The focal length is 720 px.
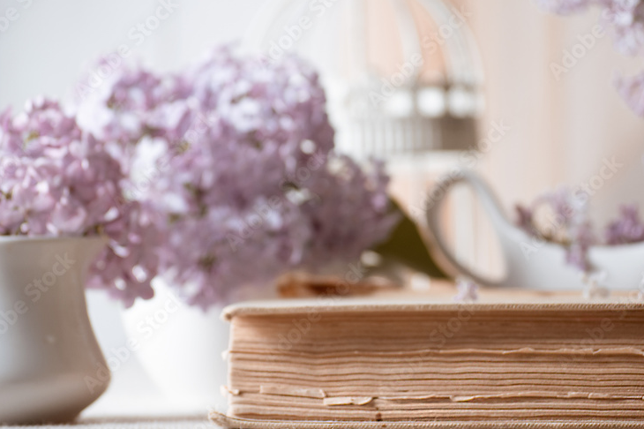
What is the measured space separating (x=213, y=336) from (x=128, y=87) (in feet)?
0.63

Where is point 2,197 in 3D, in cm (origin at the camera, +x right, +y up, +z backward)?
(-18, 1, -42)

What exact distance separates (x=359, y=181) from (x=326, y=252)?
0.21ft

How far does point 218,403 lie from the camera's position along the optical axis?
0.52m

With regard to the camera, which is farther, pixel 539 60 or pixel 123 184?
pixel 539 60

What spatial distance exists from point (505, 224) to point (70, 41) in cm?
85

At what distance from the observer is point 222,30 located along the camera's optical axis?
1331mm

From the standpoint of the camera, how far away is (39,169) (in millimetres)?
408

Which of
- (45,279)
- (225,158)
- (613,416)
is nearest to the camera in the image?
(613,416)

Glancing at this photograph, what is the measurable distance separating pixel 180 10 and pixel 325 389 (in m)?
1.06

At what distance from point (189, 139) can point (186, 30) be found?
87cm

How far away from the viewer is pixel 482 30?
137 cm

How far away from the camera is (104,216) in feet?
1.46

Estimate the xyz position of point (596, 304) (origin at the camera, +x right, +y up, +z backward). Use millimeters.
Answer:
(134, -44, -346)

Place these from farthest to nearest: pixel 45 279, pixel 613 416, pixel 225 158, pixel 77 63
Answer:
1. pixel 77 63
2. pixel 225 158
3. pixel 45 279
4. pixel 613 416

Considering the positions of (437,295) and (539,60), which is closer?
(437,295)

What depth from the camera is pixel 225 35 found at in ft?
4.37

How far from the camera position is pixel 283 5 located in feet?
3.36

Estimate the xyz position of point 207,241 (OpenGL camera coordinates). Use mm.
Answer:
(-82, -19, -524)

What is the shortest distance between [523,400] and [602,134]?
94cm

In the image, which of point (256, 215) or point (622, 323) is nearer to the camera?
point (622, 323)

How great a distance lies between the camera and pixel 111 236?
448 millimetres

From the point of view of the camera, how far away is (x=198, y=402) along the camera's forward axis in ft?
1.75
